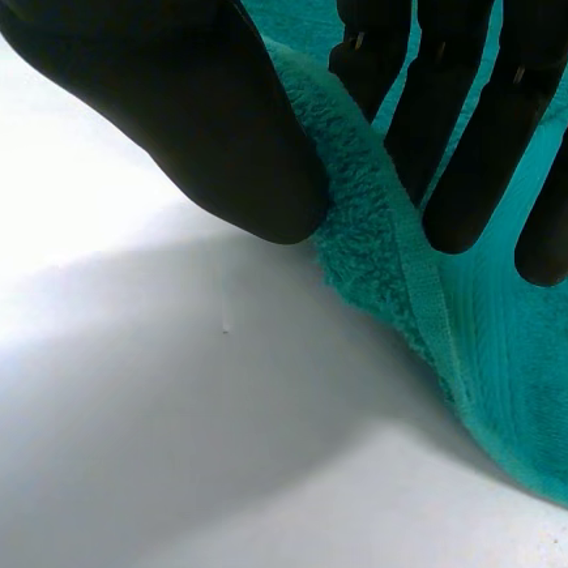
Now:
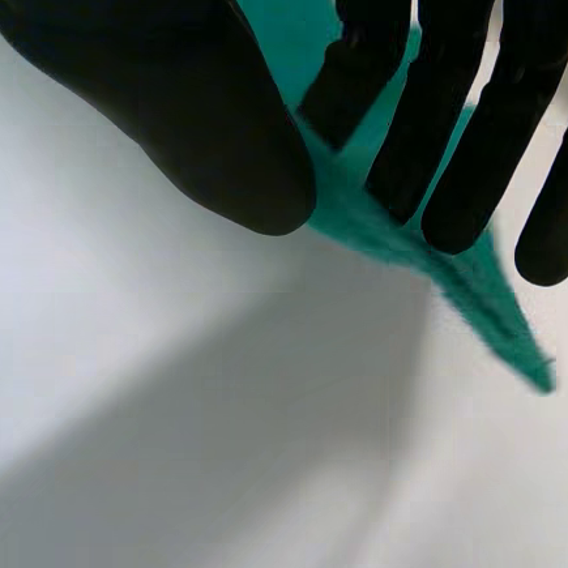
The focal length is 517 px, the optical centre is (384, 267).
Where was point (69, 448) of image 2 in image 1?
out of view
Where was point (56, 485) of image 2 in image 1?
out of view
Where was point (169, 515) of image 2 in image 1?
out of view
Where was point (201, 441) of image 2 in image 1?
out of view
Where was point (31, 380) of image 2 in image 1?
out of view
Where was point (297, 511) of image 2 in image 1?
out of view
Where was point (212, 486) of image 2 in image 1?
out of view
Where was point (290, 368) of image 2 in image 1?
out of view
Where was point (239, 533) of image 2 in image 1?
out of view
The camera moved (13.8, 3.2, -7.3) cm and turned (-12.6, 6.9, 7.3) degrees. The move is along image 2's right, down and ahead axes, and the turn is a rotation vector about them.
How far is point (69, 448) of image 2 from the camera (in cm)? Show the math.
In image 1: out of view, so can't triangulate
Depth by eye ~ 20.0 cm
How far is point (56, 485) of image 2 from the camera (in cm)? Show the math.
In image 1: out of view, so can't triangulate
Depth by eye ~ 19.4 cm
